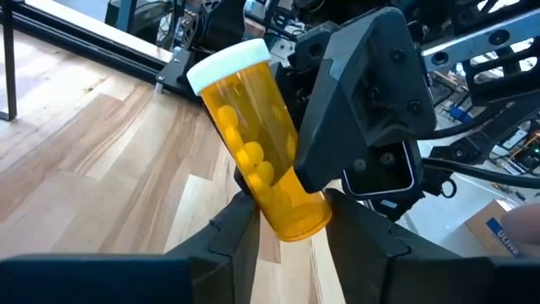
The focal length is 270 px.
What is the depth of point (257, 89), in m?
0.083
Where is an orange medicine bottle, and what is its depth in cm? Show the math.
Location: (231, 78)
Edge pixels: (221, 51), (306, 236)
Span in pixels = sqrt((306 - 221)**2 + (236 - 51)**2) = 204 px
Physical span ~ 6.5 cm
Depth = focal length * physical span / span in pixels = 270 * 6.5 / 204 = 8.6 cm
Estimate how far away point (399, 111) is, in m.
0.127
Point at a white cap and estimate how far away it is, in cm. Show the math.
Location: (248, 53)
Edge pixels: (190, 82), (265, 45)
Span in pixels = sqrt((265 - 190)**2 + (82 - 45)**2) = 84 px
Physical span ~ 2.5 cm
Depth = focal length * physical span / span in pixels = 270 * 2.5 / 84 = 8.0 cm
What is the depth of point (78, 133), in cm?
33.6
